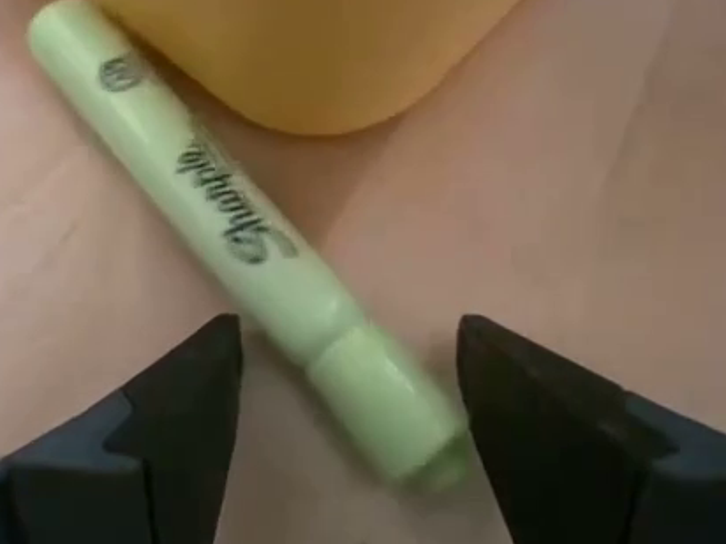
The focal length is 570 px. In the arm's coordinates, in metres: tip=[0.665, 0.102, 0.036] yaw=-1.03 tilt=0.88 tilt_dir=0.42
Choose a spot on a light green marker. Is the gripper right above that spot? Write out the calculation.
Light green marker: at (235, 235)
Spot straight below the gripper: (342, 350)
Gap right in the picture ≈ -0.022 m
Gap up in the picture ≈ 0.016 m
Picture right, in the arm's axes = (cos(yaw), sin(yaw)) = (cos(-1.03), sin(-1.03)) = (0.515, -0.857)
Picture up, in the arm's axes = (-sin(yaw), cos(yaw)) = (0.857, 0.515)
Move = gap right × picture right + gap up × picture up = -0.022 × (0.515, -0.857) + 0.016 × (0.857, 0.515) = (0.002, 0.027) m
New position = tip + move = (0.665, 0.102) + (0.002, 0.027) = (0.667, 0.129) m
Length of the move = √(0.002² + 0.027²) = 0.027 m
Lined up (within 0.02 m)? 0.027 ≥ 0.02, so no
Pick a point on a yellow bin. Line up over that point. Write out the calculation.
Yellow bin: at (303, 7)
Spot straight below the gripper: (342, 350)
Gap right in the picture ≈ -0.015 m
Gap up in the picture ≈ 0.038 m
Picture right, in the arm's axes = (cos(yaw), sin(yaw)) = (cos(-1.03), sin(-1.03)) = (0.515, -0.857)
Picture up, in the arm's axes = (-sin(yaw), cos(yaw)) = (0.857, 0.515)
Move = gap right × picture right + gap up × picture up = -0.015 × (0.515, -0.857) + 0.038 × (0.857, 0.515) = (0.025, 0.032) m
New position = tip + move = (0.665, 0.102) + (0.025, 0.032) = (0.690, 0.134) m
Length of the move = √(0.025² + 0.032²) = 0.041 m
Lined up already (within 0.02 m)? 0.041 ≥ 0.02, so no
